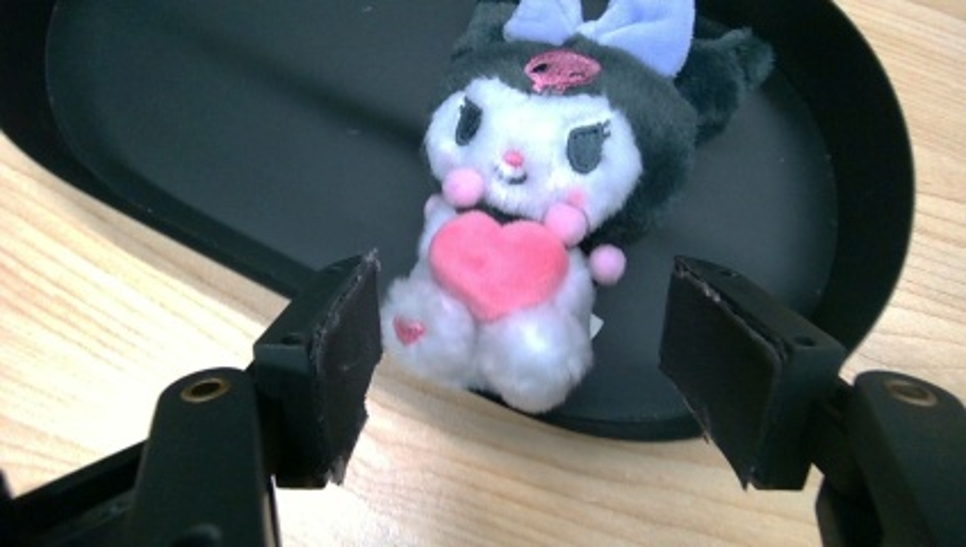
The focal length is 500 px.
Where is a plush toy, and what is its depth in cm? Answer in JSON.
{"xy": [582, 105], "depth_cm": 11.8}
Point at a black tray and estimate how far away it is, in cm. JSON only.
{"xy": [228, 115], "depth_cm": 17.5}
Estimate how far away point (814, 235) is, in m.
0.160
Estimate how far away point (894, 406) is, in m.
0.061
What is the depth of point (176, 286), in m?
0.166
